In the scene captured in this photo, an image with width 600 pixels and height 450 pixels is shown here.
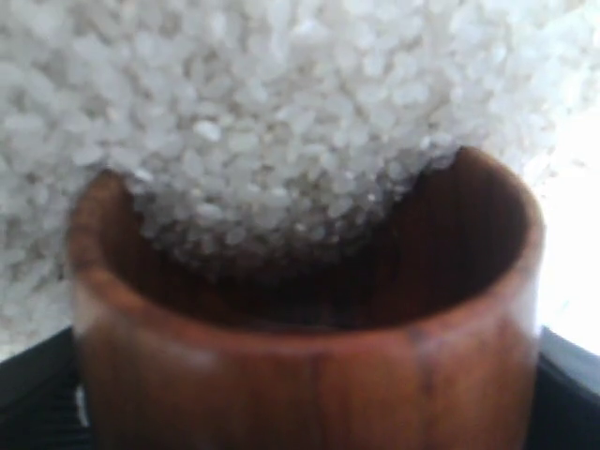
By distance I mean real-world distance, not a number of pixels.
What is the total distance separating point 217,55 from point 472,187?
55mm

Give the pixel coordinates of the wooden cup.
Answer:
[309, 376]

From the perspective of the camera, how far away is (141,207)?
0.298 feet

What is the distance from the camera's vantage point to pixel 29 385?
7.1 centimetres

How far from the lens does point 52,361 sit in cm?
7.8

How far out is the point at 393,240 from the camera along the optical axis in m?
0.112

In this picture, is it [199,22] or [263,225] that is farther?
[263,225]

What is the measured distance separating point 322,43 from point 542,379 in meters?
0.067

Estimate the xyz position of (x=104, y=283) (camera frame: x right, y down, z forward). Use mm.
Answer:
(-26, 10, 63)

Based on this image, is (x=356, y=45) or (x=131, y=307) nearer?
(x=131, y=307)

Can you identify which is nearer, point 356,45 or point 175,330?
point 175,330

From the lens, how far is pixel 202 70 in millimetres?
79

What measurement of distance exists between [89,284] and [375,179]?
0.201 feet

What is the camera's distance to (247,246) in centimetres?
10.3

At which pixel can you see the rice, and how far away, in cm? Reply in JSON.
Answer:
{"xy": [281, 112], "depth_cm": 8.6}

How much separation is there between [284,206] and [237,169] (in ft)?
0.046

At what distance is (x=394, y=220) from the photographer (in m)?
0.110

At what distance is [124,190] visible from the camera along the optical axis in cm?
8.7

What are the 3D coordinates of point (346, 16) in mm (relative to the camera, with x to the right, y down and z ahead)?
(8, -32, 79)
